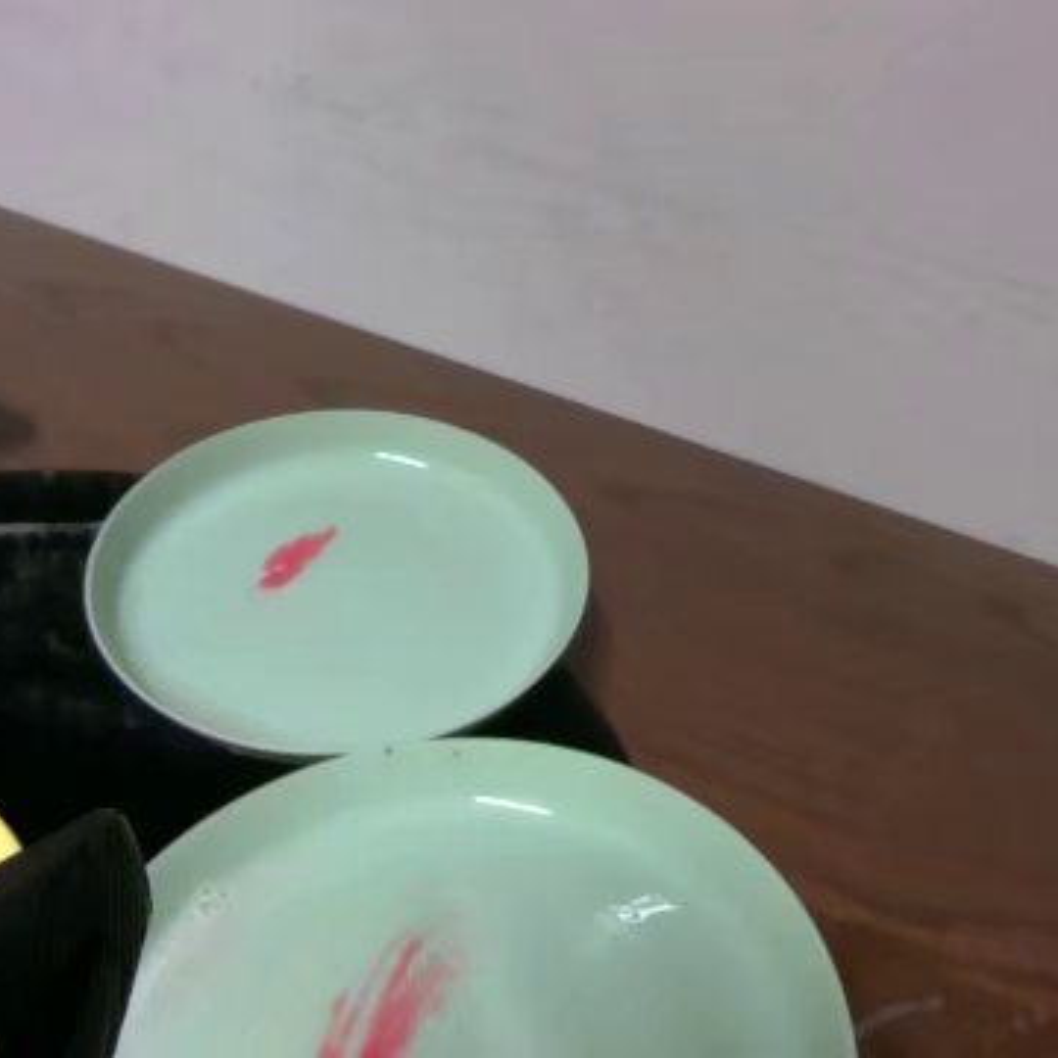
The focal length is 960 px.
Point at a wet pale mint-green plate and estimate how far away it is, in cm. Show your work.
Pixel: (336, 574)
Endpoints: (86, 583), (586, 583)
Size in pixels = 586 - 86 = 500 px
Actual size ≈ 18.4 cm
Depth = focal length * actual size / size in pixels = 960 * 18.4 / 500 = 35.3 cm
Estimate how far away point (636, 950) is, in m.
0.27
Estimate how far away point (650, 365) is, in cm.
62.3
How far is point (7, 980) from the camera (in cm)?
7.5
